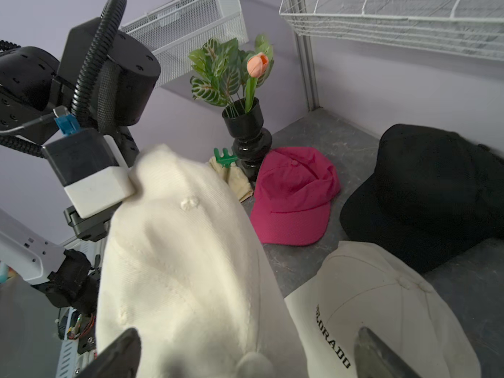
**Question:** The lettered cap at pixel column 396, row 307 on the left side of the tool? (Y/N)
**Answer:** N.

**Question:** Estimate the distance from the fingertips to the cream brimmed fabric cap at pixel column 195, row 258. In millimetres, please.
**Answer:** It measures 41mm.

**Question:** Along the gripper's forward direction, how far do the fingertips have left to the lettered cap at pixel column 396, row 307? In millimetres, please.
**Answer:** 126mm ahead.

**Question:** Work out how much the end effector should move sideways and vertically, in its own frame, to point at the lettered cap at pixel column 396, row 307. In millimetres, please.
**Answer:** It's 160mm right and 118mm down in the gripper's frame.

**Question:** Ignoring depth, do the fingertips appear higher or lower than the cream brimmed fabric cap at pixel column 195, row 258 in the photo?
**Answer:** In the photo, the fingertips appear lower than the cream brimmed fabric cap at pixel column 195, row 258.

